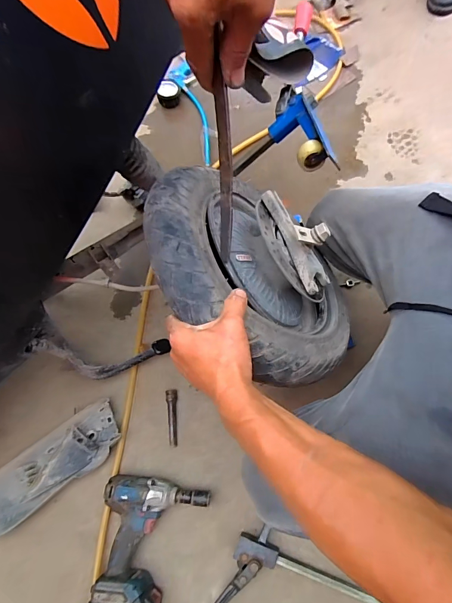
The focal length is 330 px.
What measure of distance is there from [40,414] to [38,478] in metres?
0.143

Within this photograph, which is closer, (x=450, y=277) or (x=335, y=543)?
(x=335, y=543)

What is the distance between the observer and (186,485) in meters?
0.670

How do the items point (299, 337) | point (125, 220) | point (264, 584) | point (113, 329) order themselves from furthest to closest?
point (125, 220)
point (113, 329)
point (264, 584)
point (299, 337)

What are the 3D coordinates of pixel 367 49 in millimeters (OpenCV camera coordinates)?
(456, -784, 1084)

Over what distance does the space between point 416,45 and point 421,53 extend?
35mm

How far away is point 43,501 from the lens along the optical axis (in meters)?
0.698

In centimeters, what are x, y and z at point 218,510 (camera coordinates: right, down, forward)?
(-1.2, 42.4, 64.0)

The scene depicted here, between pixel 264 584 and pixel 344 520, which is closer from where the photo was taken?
pixel 344 520

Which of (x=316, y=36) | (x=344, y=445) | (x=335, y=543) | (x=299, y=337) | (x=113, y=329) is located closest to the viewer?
(x=335, y=543)

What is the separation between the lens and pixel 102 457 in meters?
0.715

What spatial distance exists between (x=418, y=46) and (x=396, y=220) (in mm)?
914

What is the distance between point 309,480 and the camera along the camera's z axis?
250 millimetres

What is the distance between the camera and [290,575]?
0.576 metres

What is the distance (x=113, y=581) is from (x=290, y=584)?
324mm

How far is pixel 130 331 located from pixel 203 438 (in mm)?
314

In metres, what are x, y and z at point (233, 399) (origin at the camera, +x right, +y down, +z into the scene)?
(0.009, 0.097, 0.316)

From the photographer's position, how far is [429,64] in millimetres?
1021

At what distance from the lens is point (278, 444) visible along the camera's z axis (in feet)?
0.912

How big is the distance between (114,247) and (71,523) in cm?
57.8

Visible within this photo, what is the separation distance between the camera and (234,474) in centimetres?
67.7

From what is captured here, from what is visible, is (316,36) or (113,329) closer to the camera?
(113,329)

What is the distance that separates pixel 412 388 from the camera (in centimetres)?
38.1
